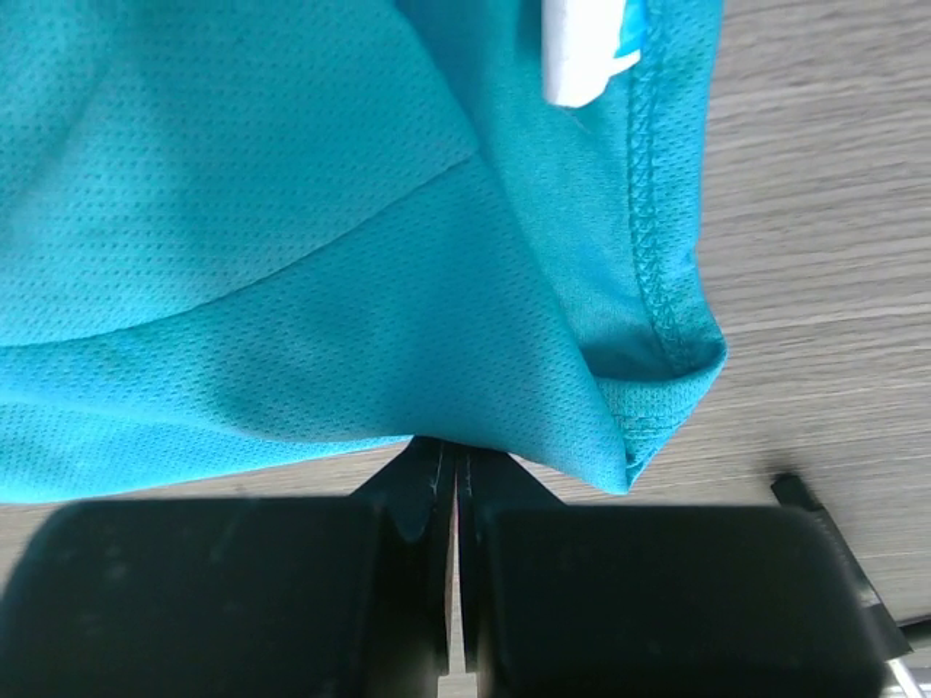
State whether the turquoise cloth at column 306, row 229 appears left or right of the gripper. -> Left.
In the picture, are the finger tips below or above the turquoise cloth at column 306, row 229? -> Below.
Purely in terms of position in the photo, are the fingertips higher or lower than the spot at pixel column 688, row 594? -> Higher.
